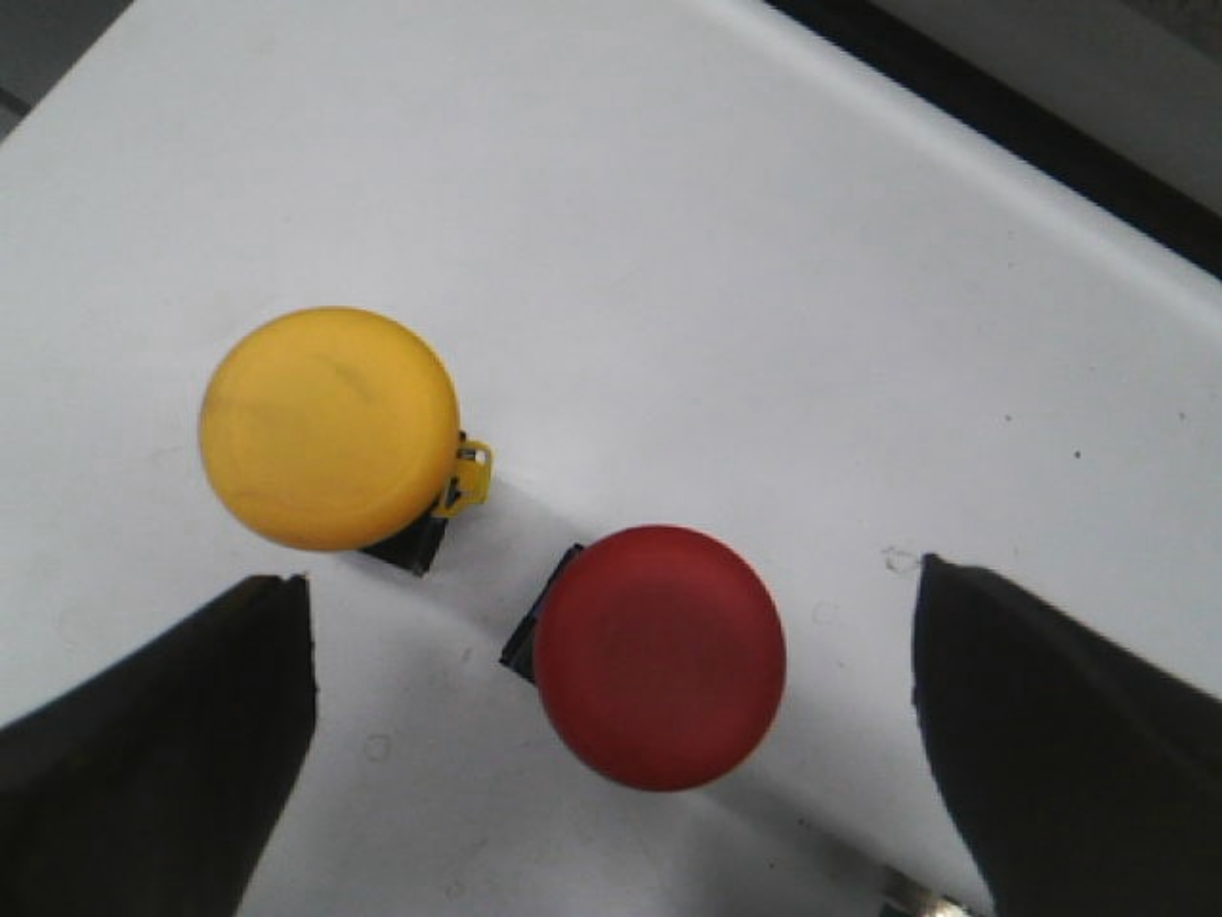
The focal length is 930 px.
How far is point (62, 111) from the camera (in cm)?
22.5
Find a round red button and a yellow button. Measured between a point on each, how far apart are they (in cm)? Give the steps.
Round red button: pixel (659, 640), depth ~ 14.0 cm
Yellow button: pixel (329, 419), depth ~ 14.1 cm
Offset across the image ~ 6.0 cm
Depth offset = 14.1 - 14.0 = 0.1 cm
Distance = sqrt(offset across the image**2 + depth offset**2) = sqrt(6.0**2 + 0.1**2) = 6.0 cm
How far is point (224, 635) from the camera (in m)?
0.09
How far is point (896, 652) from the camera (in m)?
0.22
